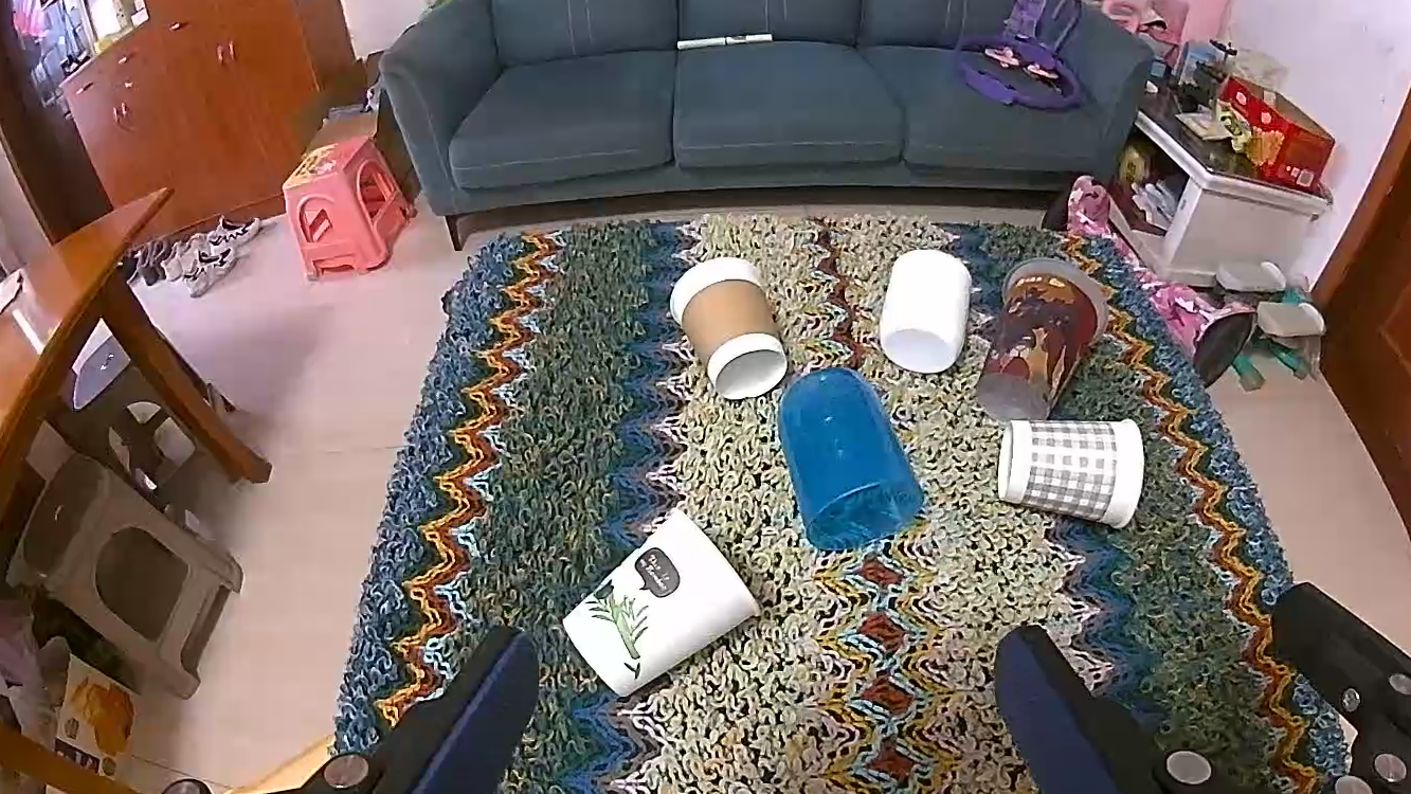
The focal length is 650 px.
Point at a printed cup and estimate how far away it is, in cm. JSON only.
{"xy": [672, 599], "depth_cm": 29.7}
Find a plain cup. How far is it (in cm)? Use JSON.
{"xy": [925, 312], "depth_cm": 43.5}
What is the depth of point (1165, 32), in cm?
155.4
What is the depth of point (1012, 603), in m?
0.356
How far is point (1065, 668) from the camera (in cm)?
9.1
